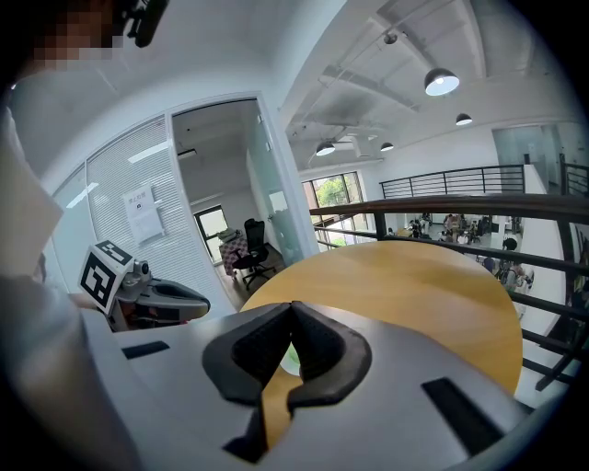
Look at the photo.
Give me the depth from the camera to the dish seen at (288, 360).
27.1 cm from the camera.

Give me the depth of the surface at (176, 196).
88.1 cm from the camera.

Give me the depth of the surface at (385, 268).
50.0 cm from the camera.

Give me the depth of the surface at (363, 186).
568.9 cm from the camera.

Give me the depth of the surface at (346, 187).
568.8 cm from the camera.

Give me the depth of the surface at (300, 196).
131.7 cm from the camera.

